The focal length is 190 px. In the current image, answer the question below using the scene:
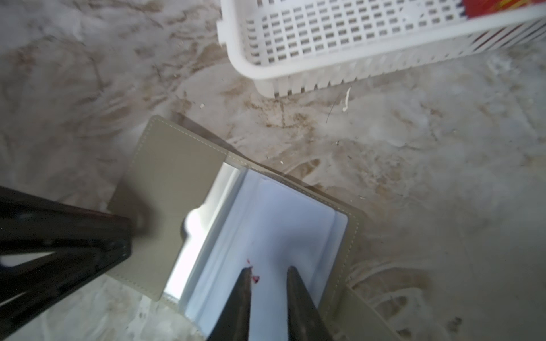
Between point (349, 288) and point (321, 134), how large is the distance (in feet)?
0.31

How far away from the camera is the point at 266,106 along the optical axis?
0.15 meters

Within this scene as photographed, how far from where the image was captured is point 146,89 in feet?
0.52

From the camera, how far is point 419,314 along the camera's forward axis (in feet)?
0.38

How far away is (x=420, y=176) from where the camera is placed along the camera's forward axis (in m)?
0.13

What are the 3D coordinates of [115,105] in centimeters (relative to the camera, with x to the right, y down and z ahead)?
(-12.8, -5.0, 15.9)

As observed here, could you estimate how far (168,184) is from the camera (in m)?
0.13

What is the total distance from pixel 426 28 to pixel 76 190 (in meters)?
0.29

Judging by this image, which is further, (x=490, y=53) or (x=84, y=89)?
(x=84, y=89)

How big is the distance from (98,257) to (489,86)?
0.874 ft

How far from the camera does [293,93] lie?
0.14 m

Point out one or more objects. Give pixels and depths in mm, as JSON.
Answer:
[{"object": "white perforated basket", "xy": [295, 44], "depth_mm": 151}]

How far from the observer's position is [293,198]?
4.91 inches

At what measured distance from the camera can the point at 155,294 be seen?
129mm

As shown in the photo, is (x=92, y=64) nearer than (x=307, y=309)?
No

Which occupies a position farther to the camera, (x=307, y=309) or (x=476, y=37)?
(x=476, y=37)

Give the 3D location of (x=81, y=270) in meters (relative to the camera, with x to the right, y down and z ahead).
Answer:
(-0.098, 0.049, 0.100)

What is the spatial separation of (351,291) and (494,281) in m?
0.08
